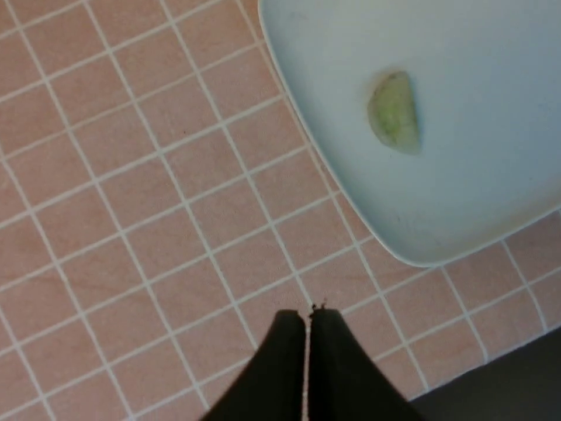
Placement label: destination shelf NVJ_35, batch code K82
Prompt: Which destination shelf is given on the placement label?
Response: The destination shelf is NVJ_35.

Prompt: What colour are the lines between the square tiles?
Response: The lines between the tiles are white.

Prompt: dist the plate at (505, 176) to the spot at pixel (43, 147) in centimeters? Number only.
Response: 32.0

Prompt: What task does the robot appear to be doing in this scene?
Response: It seems to be picking up or placing a small half-moon-shaped piece on a plate.

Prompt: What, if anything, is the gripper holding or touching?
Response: Nothing visible

